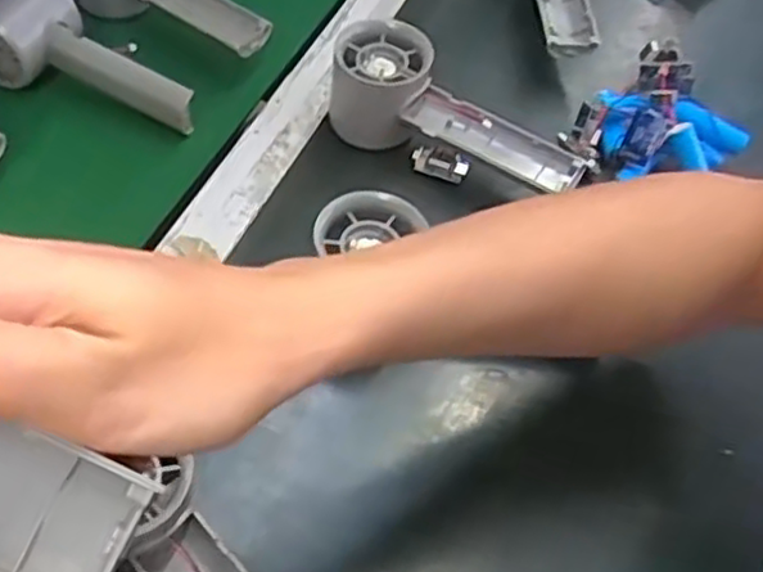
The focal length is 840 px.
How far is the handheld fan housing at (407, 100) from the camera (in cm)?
50.8
